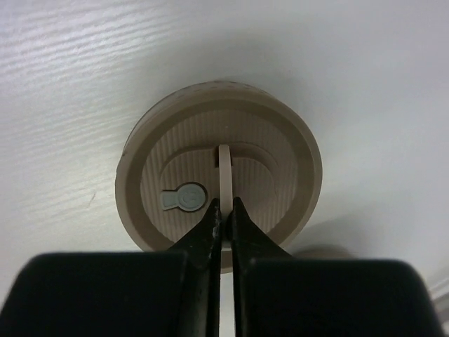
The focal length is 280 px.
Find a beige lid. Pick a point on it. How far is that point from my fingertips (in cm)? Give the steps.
Where the fingertips would meet: pixel (225, 204), depth ≈ 14.9 cm
Beige lid: pixel (167, 182), depth ≈ 15.2 cm
Ahead = object depth - fingertip depth = 15.2 - 14.9 = 0.3 cm
Right of the fingertips ≈ -3.2 cm
Down from the fingertips ≈ -1.2 cm
Distance = √(ahead² + right² + down²) = √(0.3² + (-3.2)² + (-1.2)²) = 3.4 cm
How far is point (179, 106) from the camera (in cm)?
13.7
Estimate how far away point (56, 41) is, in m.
0.134
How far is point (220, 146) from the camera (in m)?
0.145
